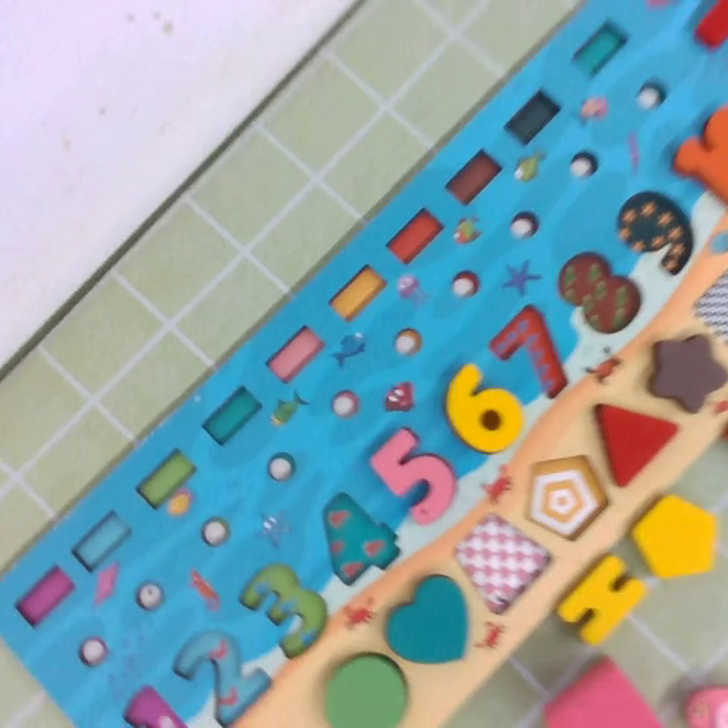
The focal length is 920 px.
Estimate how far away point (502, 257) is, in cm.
44.5
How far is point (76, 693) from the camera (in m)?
0.409
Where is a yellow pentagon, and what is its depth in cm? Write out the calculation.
Location: (672, 536)
Opposite edges: (630, 536), (716, 536)
Apparent size = 716 - 630 = 86 px
True size: about 3.7 cm
Distance = focal length * true size / apparent size = 920 * 3.7 / 86 = 39.6 cm
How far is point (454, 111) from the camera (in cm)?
46.7
